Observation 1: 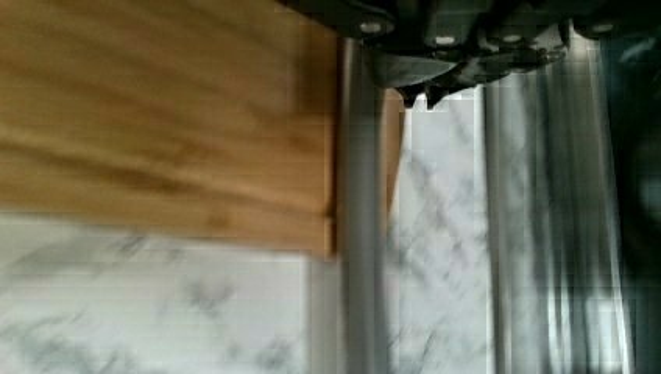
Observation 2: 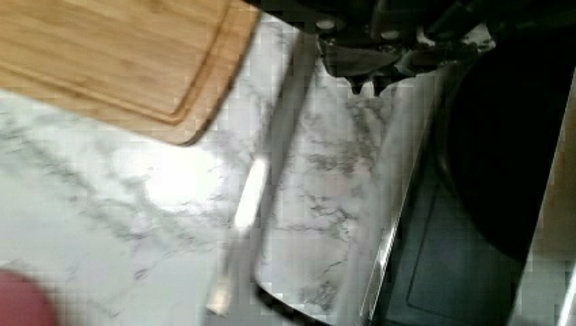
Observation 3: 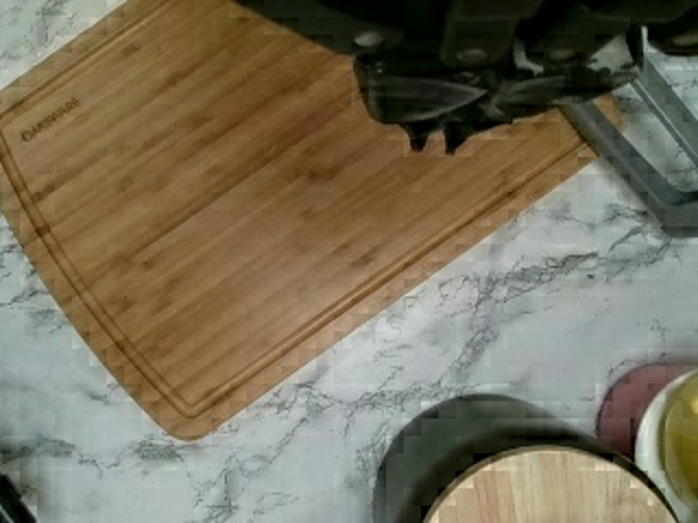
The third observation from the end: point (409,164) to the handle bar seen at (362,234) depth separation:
3.0 inches
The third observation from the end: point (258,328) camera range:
7.4 inches
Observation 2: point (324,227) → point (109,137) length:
7.8 inches
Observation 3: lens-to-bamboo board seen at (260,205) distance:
19.1 inches
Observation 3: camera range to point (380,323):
19.8 inches
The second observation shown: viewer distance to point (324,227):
14.5 inches
